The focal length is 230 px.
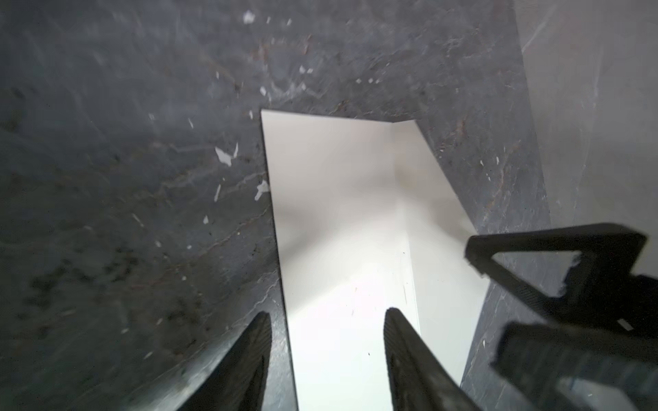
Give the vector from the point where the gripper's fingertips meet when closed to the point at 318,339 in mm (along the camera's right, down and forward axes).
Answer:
(-5, 29, 41)

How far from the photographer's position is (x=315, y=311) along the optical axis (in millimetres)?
135

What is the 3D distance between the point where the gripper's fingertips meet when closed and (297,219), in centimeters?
5.7

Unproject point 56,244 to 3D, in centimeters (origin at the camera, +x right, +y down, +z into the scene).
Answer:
(-9.7, 1.7, 8.2)

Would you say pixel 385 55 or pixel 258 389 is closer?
pixel 258 389

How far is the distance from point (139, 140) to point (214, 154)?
29 mm

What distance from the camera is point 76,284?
0.084m

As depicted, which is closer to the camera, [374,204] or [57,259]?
[57,259]

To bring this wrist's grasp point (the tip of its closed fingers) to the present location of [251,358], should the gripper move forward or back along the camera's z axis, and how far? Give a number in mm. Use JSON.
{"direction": "back", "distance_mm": 21}

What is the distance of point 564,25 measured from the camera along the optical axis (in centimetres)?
39.1

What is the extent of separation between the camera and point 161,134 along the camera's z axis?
0.333 feet

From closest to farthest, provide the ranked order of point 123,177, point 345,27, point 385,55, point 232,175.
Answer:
1. point 123,177
2. point 232,175
3. point 345,27
4. point 385,55

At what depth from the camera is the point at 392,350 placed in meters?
0.083

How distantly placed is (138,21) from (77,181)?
0.069 meters

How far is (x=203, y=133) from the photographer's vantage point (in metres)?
0.111

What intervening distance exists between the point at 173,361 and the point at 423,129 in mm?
229

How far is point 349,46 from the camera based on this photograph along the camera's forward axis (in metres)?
0.169

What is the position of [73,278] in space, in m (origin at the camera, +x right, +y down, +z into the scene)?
(-0.093, 0.029, 0.083)

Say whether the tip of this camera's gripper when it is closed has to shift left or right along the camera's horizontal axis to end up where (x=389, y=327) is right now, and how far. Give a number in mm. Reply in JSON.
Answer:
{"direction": "right", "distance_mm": 23}

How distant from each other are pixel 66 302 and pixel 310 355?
0.108 metres

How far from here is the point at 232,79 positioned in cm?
12.0

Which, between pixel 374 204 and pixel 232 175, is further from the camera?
pixel 374 204

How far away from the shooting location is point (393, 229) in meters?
0.179

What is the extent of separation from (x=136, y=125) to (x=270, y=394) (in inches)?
5.31

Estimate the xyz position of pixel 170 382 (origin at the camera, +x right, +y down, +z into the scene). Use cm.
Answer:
(-6.6, 7.4, 9.6)

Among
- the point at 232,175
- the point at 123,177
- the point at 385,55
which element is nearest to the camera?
the point at 123,177

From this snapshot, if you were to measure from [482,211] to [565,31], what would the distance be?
1.248 feet
